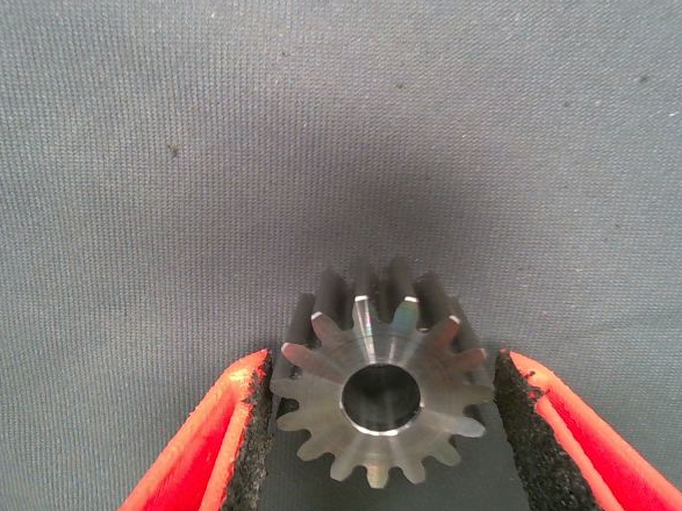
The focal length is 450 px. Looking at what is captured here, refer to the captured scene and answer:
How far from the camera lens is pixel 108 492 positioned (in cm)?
11.9

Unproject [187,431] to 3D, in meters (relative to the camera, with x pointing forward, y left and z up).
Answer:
(0.073, 0.025, -0.029)

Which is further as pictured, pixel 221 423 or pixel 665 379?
pixel 665 379

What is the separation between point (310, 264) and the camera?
10.0cm

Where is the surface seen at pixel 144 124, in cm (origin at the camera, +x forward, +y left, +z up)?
(9.3, 4.1, 2.7)

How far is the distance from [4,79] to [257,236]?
6.0 centimetres

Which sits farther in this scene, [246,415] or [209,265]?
[209,265]

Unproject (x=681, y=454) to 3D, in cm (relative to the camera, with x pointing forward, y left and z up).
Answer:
(11.1, -8.7, -5.1)

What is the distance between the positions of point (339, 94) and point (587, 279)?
0.068 m

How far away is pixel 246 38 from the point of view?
88 millimetres

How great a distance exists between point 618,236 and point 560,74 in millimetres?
37

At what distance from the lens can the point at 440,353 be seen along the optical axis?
0.258ft

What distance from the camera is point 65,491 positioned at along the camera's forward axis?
0.117 meters

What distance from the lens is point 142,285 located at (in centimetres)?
10.2

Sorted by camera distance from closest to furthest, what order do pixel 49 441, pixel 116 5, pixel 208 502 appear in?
pixel 208 502 → pixel 116 5 → pixel 49 441

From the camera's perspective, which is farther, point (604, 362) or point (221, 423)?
point (604, 362)

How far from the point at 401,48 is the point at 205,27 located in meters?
0.039

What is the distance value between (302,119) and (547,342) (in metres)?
0.075

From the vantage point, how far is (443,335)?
0.078 metres

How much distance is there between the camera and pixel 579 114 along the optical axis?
0.091 m

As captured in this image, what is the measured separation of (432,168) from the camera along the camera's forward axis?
93mm

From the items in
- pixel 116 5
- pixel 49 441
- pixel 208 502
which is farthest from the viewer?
pixel 49 441

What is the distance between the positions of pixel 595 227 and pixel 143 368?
4.31 inches
